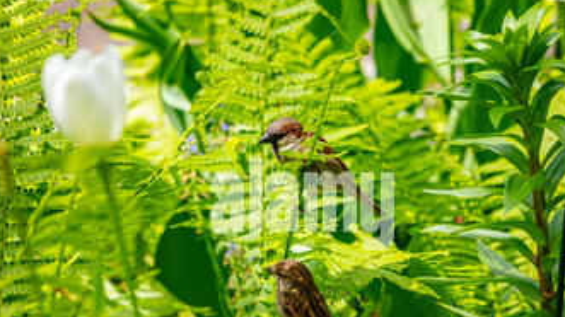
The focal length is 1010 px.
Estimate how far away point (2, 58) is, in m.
1.11
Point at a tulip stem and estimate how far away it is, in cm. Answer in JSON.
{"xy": [135, 304], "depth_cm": 77.5}
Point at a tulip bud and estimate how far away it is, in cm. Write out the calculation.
Position in the image: (86, 96)
Edge pixels: (75, 53), (99, 142)
Span in the image = sqrt((99 - 75)^2 + (142 - 53)^2) = 92 px
Physical span ≈ 6.6 cm
Depth = focal length * physical span / span in the image = 1010 * 6.6 / 92 = 72.5 cm
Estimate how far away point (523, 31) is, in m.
1.01
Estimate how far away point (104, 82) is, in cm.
72.2
